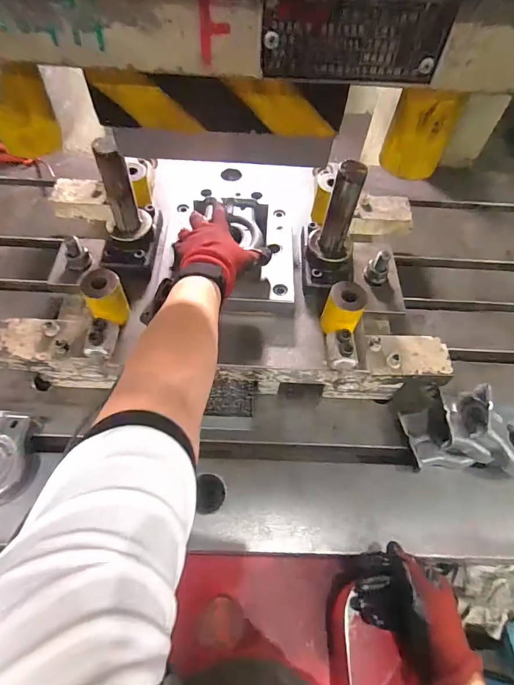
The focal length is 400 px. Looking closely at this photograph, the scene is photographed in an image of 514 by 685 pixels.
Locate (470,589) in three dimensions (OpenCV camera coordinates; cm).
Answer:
(37.7, 43.6, 73.2)

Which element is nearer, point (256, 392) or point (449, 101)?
point (449, 101)

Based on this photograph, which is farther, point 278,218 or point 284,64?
point 278,218

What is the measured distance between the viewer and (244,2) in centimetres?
19.8

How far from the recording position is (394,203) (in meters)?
0.746

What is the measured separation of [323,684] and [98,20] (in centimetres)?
70.3

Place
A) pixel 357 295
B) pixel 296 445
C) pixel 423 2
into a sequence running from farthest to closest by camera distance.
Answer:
pixel 296 445 > pixel 357 295 > pixel 423 2

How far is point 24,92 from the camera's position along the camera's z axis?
29.7 cm

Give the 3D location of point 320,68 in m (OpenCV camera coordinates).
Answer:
(0.036, -0.156, 0.224)

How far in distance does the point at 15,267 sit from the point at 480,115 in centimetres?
103.1

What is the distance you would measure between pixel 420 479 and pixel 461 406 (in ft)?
0.408

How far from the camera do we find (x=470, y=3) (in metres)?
0.198

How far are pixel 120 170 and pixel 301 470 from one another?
1.596 ft

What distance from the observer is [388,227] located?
0.749 meters

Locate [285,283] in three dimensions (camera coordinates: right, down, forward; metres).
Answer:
(0.042, -0.087, 0.592)

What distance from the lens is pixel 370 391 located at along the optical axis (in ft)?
2.033

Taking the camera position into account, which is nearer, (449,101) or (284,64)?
(284,64)

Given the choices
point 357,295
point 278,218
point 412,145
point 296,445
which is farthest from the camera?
point 278,218

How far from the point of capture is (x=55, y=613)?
16.8 cm

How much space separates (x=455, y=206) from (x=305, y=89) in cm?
75.9

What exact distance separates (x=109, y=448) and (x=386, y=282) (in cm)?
54.6

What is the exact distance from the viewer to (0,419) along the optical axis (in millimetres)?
565

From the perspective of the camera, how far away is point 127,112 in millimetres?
334
